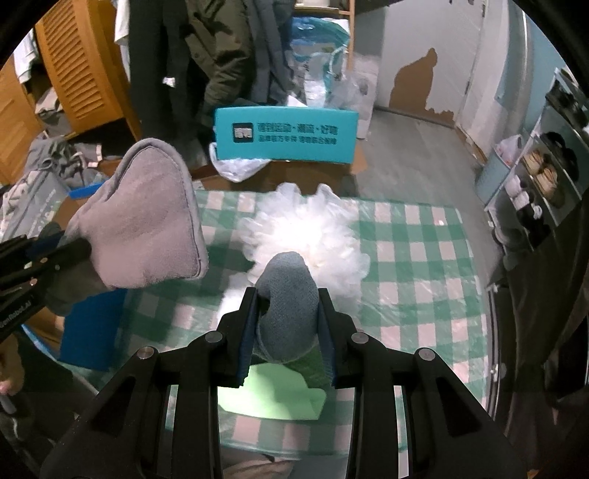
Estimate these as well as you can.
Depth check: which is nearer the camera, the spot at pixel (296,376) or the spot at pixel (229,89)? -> spot at pixel (296,376)
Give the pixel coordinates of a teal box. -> (285,135)
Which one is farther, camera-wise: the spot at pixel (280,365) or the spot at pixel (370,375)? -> spot at pixel (280,365)
